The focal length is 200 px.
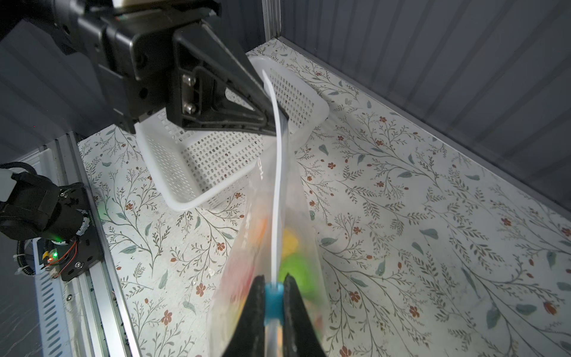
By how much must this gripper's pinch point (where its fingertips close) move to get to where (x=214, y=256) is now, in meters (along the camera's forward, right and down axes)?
(0.285, -0.114, 0.096)

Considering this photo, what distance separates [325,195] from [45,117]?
73.8 cm

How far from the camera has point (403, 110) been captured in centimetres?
52.3

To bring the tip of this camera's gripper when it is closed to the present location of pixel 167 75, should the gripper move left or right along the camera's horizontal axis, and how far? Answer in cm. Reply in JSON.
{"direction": "left", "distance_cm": 6.9}

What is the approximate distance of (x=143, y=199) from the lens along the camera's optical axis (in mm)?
451

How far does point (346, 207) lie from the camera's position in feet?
1.337

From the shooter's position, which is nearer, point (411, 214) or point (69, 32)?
point (69, 32)

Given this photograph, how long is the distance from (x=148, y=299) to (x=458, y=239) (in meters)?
0.562

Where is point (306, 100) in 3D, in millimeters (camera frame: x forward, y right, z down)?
(442, 68, -151)

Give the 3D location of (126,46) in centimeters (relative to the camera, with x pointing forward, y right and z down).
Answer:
(9.4, -7.0, -5.6)

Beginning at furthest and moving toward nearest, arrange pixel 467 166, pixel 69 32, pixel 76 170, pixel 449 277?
pixel 76 170
pixel 467 166
pixel 449 277
pixel 69 32

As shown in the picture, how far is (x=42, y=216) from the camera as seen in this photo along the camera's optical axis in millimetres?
328

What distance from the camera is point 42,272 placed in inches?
15.21

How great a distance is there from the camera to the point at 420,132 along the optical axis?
48.6 cm

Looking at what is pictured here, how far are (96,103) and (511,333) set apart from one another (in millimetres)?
987

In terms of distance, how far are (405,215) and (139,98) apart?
44.8 cm

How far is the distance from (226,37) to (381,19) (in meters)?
0.519

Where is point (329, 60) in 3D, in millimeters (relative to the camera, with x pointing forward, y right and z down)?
(665, 179, -351)

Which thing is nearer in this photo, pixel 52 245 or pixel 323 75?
pixel 52 245

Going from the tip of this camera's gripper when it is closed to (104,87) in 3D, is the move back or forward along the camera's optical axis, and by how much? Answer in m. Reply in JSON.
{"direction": "forward", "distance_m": 0.019}

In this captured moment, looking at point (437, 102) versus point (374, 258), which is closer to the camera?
point (374, 258)

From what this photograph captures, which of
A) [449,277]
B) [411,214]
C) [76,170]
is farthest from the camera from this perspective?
[76,170]

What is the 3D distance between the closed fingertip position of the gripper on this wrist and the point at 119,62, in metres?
0.129

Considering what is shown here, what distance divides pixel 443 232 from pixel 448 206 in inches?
2.19

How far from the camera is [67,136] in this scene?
567 millimetres

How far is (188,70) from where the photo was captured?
0.122 metres

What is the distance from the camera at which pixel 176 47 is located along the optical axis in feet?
0.370
